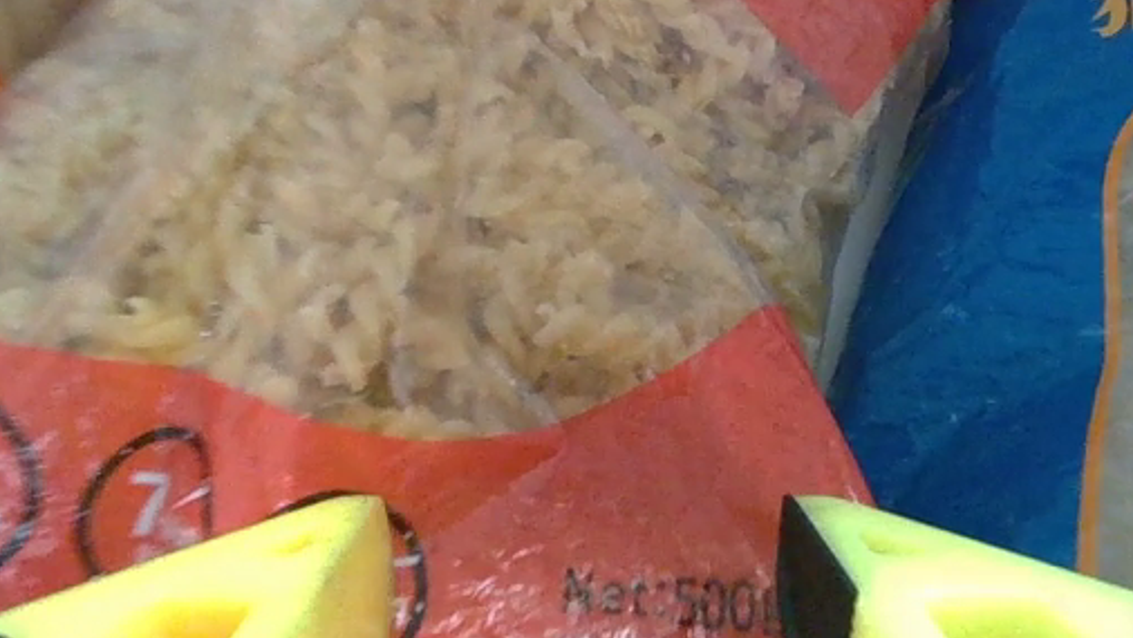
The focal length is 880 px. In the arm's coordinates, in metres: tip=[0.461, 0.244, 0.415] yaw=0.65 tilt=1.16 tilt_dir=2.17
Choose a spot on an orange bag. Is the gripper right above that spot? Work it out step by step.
Orange bag: pixel (437, 184)
Spot straight below the gripper: (587, 543)
Error right in the image ≈ -0.020 m
Error up in the image ≈ 0.045 m
Image right, in the arm's axes = (cos(yaw), sin(yaw)) = (cos(0.65), sin(0.65)) = (0.796, 0.605)
Image up, in the arm's axes = (-sin(yaw), cos(yaw)) = (-0.605, 0.796)
Move = error right × image right + error up × image up = -0.020 × (0.796, 0.605) + 0.045 × (-0.605, 0.796) = (-0.043, 0.024) m
Target = tip + move = (0.461, 0.244) + (-0.043, 0.024) = (0.418, 0.268) m
Length of the move = √((-0.043)² + 0.024²) = 0.049 m
Lined up (within 0.02 m)? 0.049 ≥ 0.02, so no
